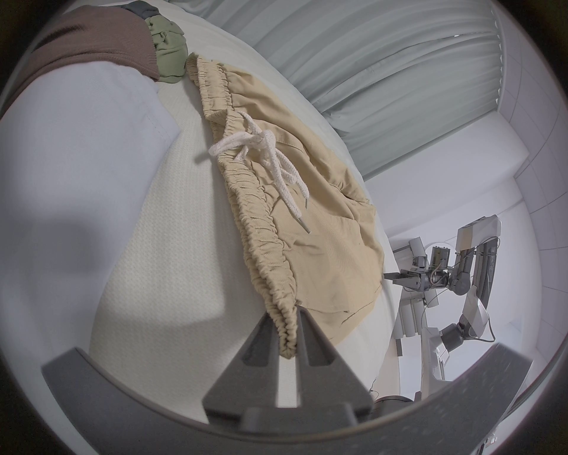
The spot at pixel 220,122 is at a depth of 0.116 m.
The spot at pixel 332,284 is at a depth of 0.153 m.
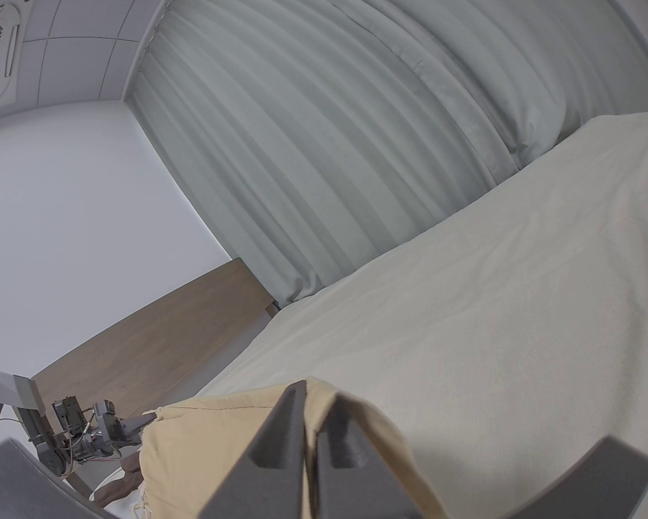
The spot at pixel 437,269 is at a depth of 0.491 m.
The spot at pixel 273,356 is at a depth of 0.674 m.
